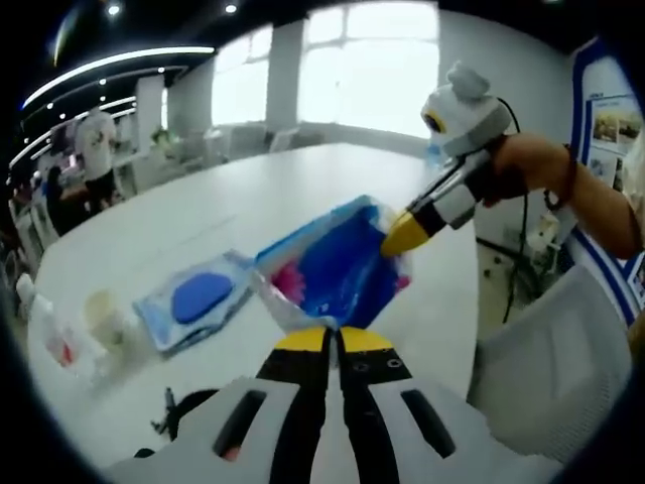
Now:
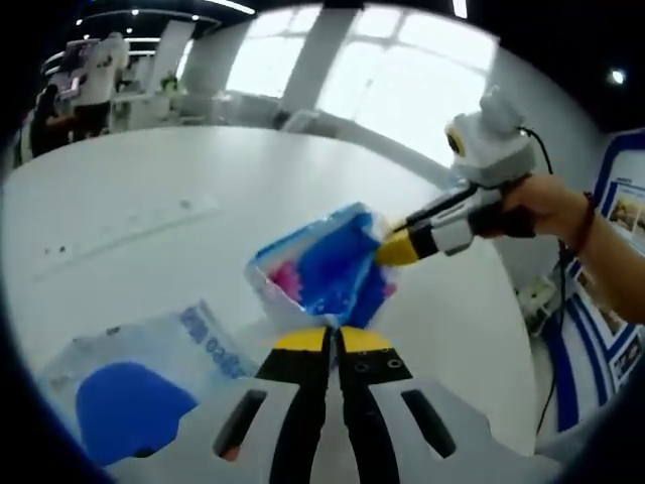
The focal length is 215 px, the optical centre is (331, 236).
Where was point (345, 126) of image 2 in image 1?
[327, 130]
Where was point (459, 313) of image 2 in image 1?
hidden
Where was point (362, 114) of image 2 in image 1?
[340, 114]
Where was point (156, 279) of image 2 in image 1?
[210, 250]
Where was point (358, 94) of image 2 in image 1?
[330, 96]
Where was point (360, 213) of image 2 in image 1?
moved
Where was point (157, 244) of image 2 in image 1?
[207, 238]
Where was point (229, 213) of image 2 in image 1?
[240, 217]
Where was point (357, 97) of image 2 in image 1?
[330, 99]
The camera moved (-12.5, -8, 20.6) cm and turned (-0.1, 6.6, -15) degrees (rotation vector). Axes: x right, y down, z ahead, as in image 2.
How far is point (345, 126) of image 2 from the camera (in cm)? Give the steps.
Same point in image 1: (327, 130)
Lens distortion: too large to triangulate
Depth by eye ≈ 216.1 cm
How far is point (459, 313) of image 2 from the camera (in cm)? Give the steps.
Same point in image 1: hidden, so can't triangulate
Depth by eye ≈ 26.2 cm
